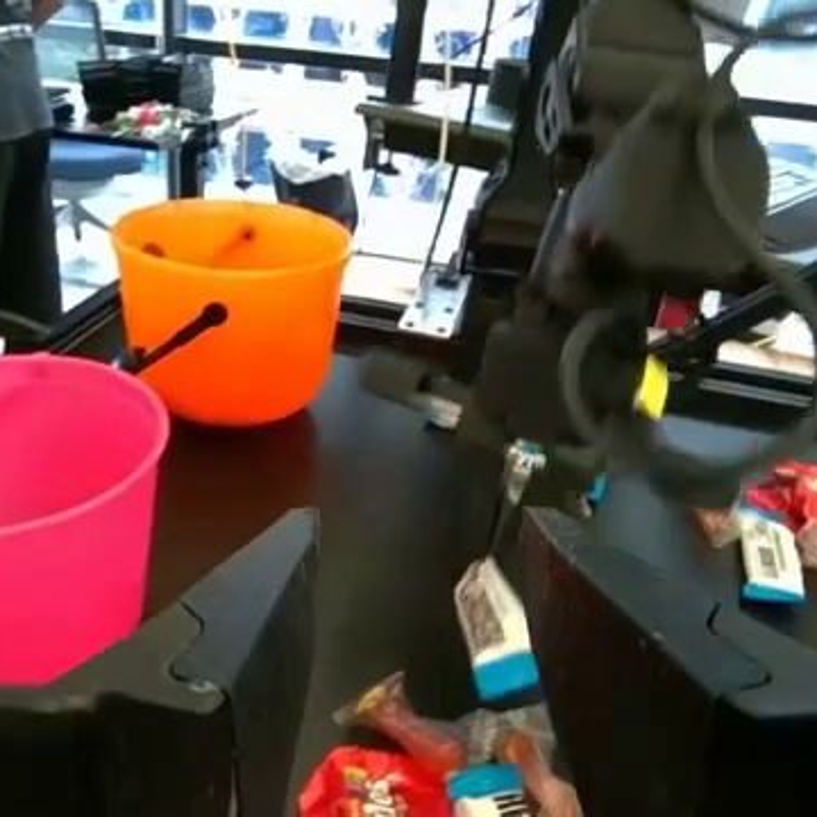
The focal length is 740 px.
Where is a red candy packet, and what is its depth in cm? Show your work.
Position in the image: (364, 781)
Edge pixels: (309, 781), (441, 781)
Apparent span = 441 - 309 = 132 px
Physical span: about 5.7 cm
Distance = focal length * physical span / apparent span = 740 * 5.7 / 132 = 32.0 cm
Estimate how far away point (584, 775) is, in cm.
8.3
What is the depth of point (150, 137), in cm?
186.4
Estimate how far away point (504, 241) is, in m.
0.620
